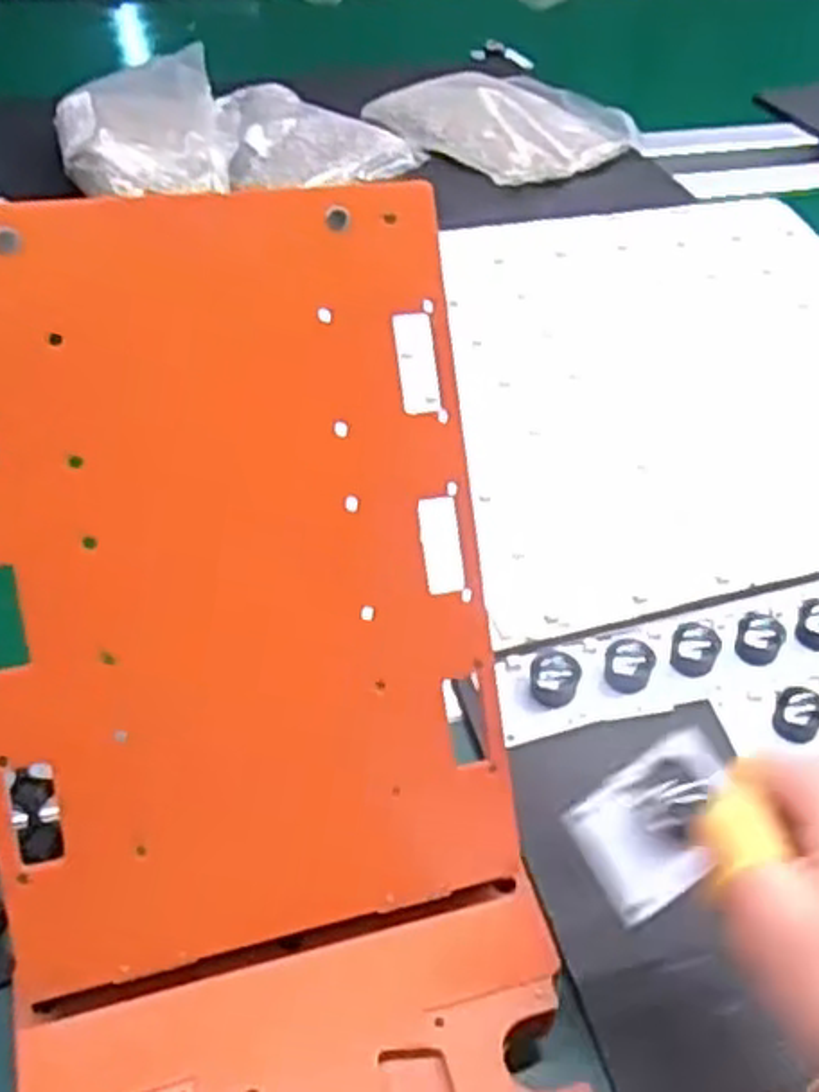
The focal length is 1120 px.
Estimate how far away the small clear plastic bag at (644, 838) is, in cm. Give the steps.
Endpoints: (585, 861), (724, 760)
True span ≈ 5.4 cm
Apparent span = √((724 − 585)² + (861 − 760)²) = 172 px
Depth = focal length × true span ÷ apparent span = 1120 × 5.4 ÷ 172 = 35.2 cm
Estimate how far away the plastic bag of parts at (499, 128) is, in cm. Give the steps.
Endpoints: (362, 109), (637, 140)
True span ≈ 22.7 cm
Apparent span = √((637 − 362)² + (140 − 109)²) = 277 px
Depth = focal length × true span ÷ apparent span = 1120 × 22.7 ÷ 277 = 91.8 cm
